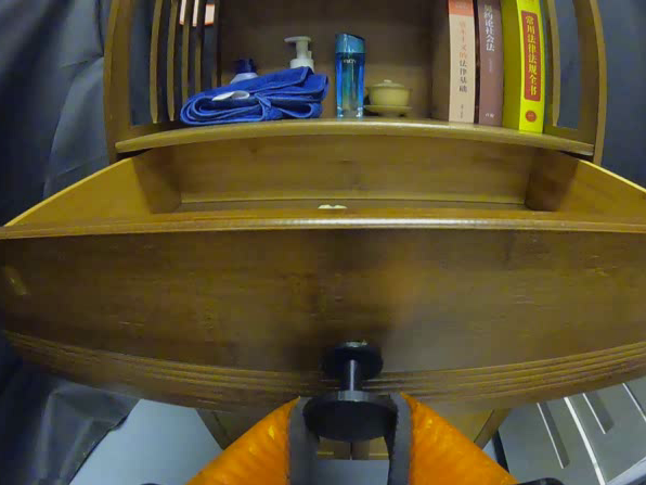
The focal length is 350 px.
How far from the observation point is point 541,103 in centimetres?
39.5

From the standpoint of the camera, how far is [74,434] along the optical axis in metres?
0.744

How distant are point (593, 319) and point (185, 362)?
21.7 centimetres

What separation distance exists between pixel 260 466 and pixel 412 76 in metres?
0.718

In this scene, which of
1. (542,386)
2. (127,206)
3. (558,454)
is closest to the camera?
(542,386)

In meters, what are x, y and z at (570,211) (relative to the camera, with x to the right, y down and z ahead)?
(0.281, -0.047, 0.333)

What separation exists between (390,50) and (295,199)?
41.5 centimetres

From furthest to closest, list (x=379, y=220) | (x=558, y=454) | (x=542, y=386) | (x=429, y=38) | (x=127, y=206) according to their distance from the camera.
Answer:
(x=429, y=38)
(x=558, y=454)
(x=127, y=206)
(x=542, y=386)
(x=379, y=220)

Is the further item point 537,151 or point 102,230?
point 537,151

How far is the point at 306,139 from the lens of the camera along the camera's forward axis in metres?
0.434

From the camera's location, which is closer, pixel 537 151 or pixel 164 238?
pixel 164 238

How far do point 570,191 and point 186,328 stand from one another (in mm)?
404

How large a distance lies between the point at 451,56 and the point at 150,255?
1.709ft

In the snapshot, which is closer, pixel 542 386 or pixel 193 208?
pixel 542 386

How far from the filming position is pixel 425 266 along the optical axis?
0.441ft

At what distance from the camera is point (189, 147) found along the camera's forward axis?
0.444 meters

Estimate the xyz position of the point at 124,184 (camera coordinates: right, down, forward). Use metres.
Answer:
(-0.221, -0.076, 0.346)

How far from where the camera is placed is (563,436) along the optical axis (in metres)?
0.397

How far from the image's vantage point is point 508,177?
434mm

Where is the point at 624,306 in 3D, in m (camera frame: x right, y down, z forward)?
(0.162, 0.036, 0.136)

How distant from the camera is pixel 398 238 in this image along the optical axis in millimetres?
130

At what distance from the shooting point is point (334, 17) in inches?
22.16

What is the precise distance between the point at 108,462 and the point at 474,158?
48.03 inches
